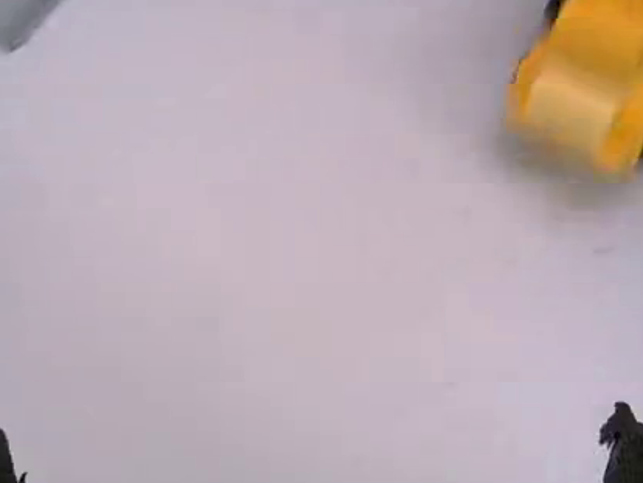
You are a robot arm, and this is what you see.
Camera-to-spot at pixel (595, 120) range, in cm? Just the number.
21.8
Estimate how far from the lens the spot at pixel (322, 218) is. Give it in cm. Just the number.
28.1
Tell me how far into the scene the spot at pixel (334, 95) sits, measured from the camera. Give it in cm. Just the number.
31.0
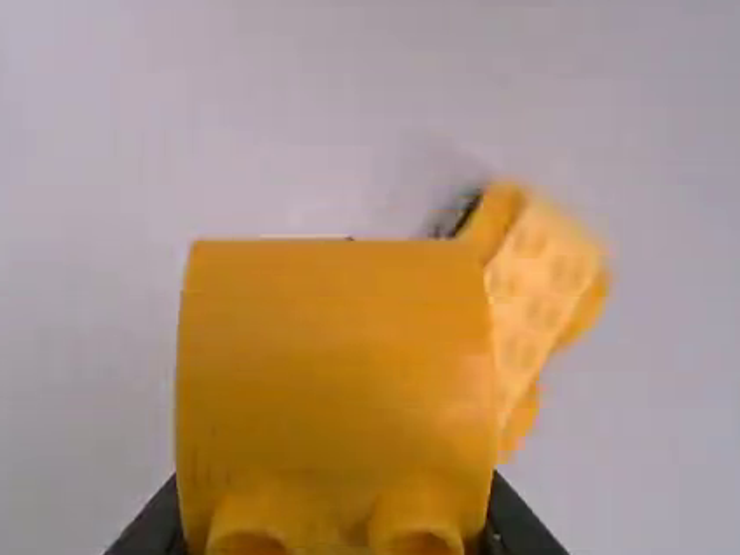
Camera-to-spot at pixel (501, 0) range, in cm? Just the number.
27.4
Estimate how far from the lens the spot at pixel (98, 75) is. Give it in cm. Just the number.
23.5
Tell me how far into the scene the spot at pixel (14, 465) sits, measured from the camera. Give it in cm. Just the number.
22.0
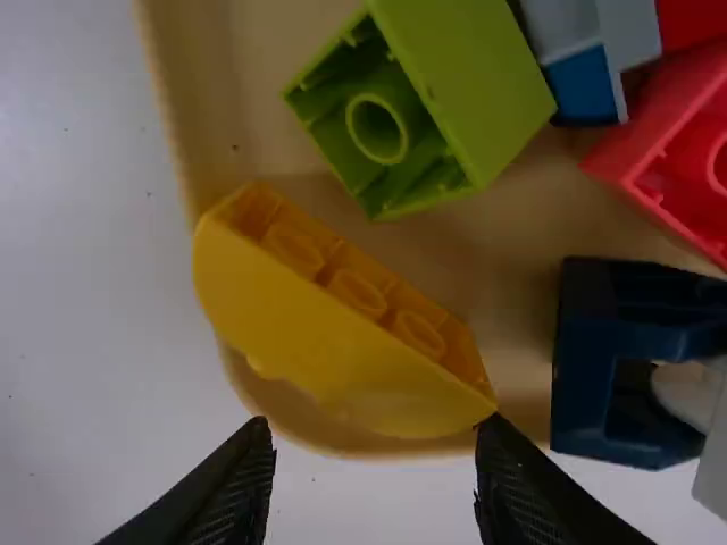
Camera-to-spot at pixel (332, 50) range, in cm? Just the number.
7.0
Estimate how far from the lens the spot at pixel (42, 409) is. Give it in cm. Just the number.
13.0
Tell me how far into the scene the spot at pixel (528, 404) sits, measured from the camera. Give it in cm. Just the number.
12.3
